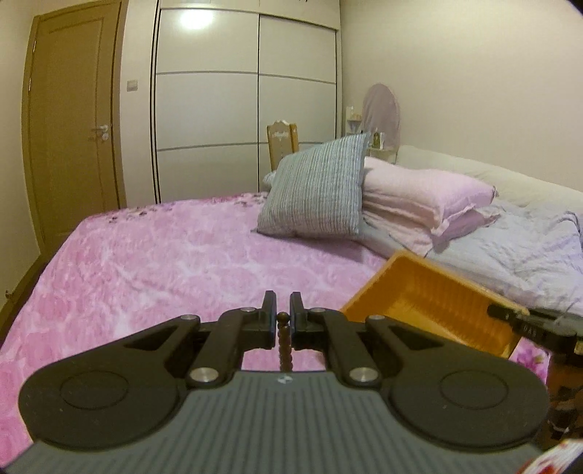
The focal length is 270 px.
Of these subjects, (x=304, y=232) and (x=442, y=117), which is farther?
(x=442, y=117)

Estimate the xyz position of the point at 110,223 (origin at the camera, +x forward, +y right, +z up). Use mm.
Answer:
(970, -729, 31)

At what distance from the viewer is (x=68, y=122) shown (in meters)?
1.451

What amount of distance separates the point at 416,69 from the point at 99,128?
2465mm

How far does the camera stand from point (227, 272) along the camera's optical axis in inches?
26.71

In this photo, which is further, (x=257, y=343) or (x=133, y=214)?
(x=133, y=214)

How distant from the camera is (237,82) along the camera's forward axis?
2.017 metres

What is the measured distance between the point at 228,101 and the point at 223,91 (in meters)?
0.104

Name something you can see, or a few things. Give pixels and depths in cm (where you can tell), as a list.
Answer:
- grey cushion [313,190]: 81.7 cm
- door [69,128]: 146.8 cm
- pink floral bedspread [164,263]: 70.6 cm
- dark brown beaded string [283,337]
- wardrobe [244,102]: 210.3 cm

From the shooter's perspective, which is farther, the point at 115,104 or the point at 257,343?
the point at 115,104

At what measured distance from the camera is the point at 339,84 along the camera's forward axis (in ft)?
7.988

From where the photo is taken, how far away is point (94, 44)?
1328mm

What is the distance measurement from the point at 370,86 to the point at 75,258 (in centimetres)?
246.6

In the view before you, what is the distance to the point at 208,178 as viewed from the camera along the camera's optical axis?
216.6 centimetres

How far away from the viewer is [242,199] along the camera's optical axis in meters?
1.327

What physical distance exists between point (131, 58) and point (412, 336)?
2352 mm

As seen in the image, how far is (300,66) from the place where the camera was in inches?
87.03

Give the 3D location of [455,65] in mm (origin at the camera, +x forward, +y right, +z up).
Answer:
(1342, 1186, 1148)
